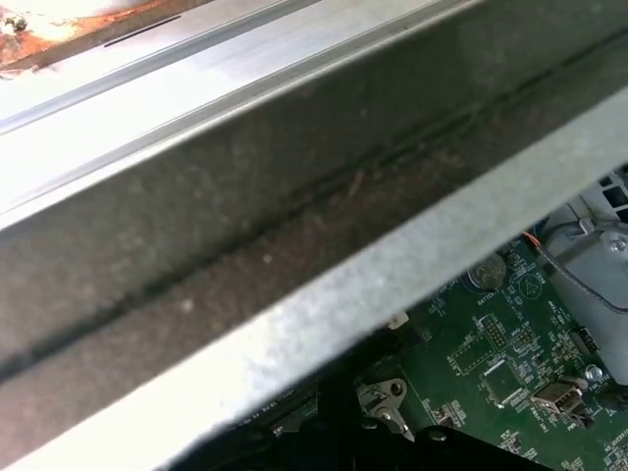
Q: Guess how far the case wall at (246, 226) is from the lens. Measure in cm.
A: ~2.7 cm.
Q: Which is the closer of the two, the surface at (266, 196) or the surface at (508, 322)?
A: The surface at (266, 196).
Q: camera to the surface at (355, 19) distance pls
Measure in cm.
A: ~23.6 cm.
